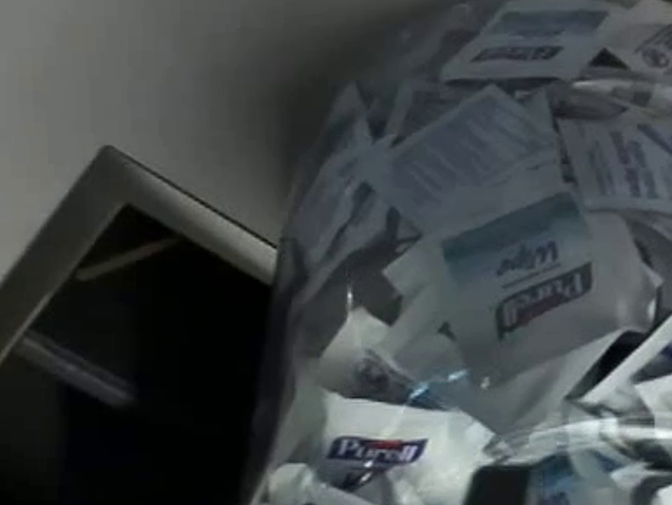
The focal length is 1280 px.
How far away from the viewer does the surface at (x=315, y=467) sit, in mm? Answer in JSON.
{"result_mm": 363}

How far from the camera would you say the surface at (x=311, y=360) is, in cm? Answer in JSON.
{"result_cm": 36.5}

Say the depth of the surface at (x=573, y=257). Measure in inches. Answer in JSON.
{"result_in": 12.9}

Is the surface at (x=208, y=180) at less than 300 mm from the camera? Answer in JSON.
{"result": false}

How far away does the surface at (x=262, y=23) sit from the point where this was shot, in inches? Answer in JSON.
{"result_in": 19.2}

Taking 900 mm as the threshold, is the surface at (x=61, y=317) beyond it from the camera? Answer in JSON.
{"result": false}

